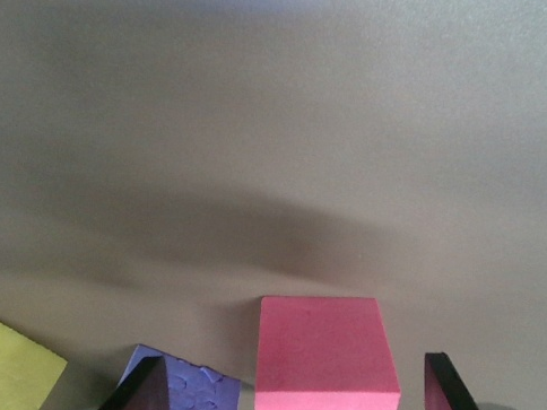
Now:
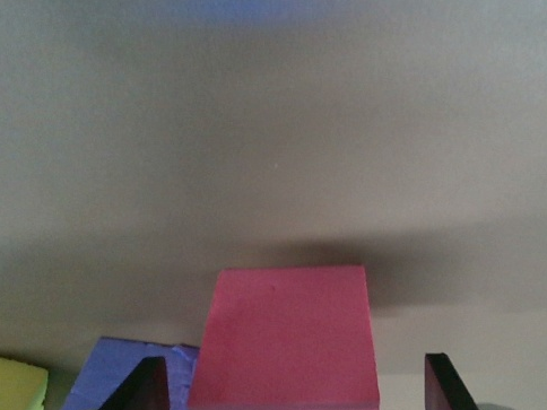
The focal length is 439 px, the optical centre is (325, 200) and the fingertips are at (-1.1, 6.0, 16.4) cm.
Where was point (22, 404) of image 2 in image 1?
[45, 387]
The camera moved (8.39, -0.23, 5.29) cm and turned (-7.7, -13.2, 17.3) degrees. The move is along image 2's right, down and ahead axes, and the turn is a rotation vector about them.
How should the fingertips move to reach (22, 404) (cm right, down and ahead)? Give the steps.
In image 1: (45, 387)
Lens distortion: small
With the camera's turn undone = (45, 387) rotated by (7.7, 13.2, -17.3) degrees = (228, 357)
Parallax in x = 228 − 22 = 206 px
Pixels from centre = 228 − 325 = -97 px
Depth = (focal length × move right − pixels from centre × move ahead) / parallax = (439 × 8.39 − (-97) × 5.29) / 206 = (3683.21 − (-513.13)) / 206 = 4196.34 / 206 = 20.4 cm
Right of the camera ≈ -14.3 cm
Down from the camera ≈ 9.6 cm
From the fingertips = (right, down, depth) − fingertips = (-14.3, 9.6, 20.4) − (-1.1, 6.0, 16.4) = (-13.2, 3.6, 4.0) cm
Between the fingers? no
